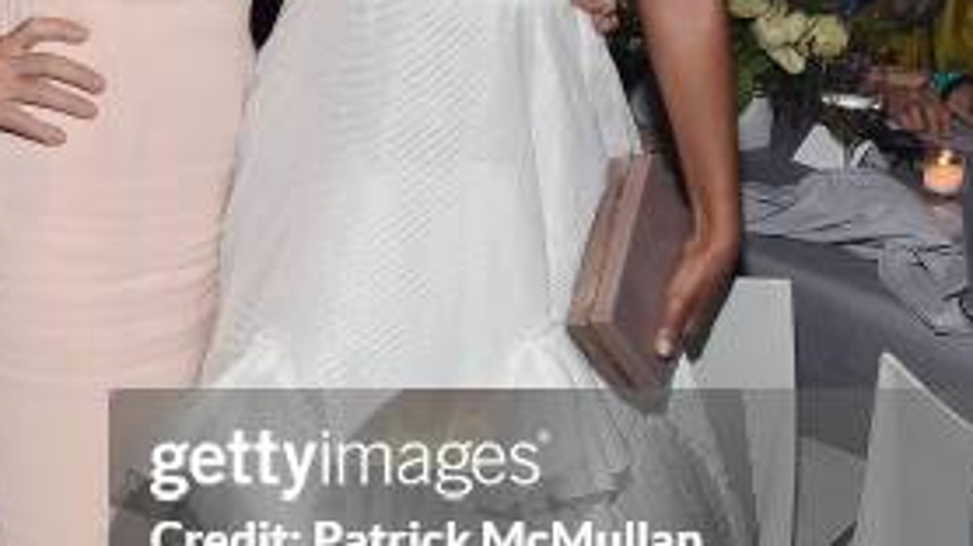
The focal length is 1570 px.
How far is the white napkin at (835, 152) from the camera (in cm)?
297.3
